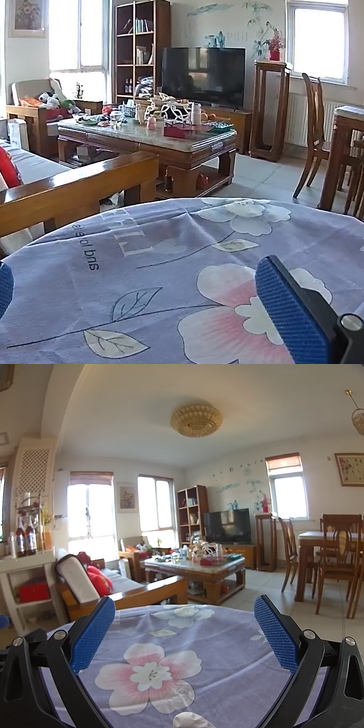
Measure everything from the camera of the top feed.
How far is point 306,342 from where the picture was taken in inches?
2.83

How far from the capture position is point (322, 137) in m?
2.39

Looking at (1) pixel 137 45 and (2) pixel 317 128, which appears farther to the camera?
(1) pixel 137 45

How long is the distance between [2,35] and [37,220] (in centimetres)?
300.7

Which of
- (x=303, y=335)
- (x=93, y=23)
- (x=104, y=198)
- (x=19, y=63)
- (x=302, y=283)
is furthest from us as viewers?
(x=93, y=23)

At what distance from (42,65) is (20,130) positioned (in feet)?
3.58

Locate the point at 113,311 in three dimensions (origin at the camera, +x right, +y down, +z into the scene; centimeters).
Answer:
(-5.6, 11.2, 24.2)

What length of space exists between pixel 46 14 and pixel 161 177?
268.9 centimetres

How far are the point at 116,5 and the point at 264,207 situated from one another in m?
4.60

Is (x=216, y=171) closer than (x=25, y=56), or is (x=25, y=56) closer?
(x=216, y=171)

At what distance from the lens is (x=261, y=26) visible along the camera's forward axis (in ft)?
11.15

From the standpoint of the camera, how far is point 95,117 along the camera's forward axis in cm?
254.8

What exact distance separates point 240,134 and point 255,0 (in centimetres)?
177.1

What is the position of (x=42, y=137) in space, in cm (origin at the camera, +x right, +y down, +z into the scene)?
(-131.7, -42.6, 266.7)

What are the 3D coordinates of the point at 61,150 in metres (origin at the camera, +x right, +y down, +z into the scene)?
(-1.081, -0.286, 2.587)

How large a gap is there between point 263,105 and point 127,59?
214.7cm

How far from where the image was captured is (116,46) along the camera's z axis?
420.5cm

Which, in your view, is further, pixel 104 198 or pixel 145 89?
pixel 145 89

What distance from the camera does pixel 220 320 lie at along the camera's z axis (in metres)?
0.24

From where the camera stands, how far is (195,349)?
8.27 inches

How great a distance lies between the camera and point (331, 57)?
3.13 metres

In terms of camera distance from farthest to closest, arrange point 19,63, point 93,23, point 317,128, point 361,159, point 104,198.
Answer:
point 93,23
point 19,63
point 317,128
point 361,159
point 104,198

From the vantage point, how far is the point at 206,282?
291mm
